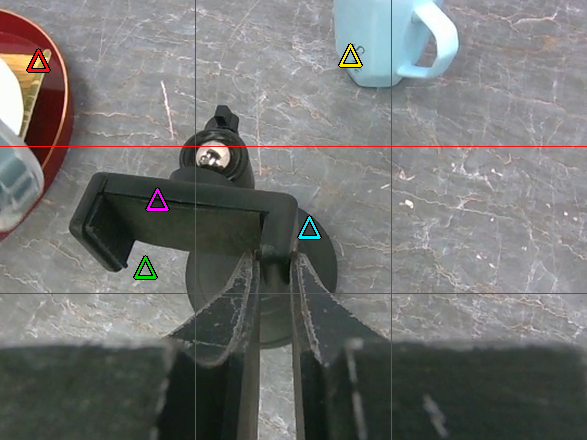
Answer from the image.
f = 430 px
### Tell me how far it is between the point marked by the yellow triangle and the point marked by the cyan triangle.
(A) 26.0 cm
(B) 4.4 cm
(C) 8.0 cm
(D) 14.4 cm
D

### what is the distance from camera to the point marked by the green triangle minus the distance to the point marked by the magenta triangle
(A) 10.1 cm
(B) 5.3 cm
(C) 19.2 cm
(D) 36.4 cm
C

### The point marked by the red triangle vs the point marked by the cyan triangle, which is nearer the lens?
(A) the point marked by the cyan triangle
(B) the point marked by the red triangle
A

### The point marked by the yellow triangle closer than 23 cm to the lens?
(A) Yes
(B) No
B

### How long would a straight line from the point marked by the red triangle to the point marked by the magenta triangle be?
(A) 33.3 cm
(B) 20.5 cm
A

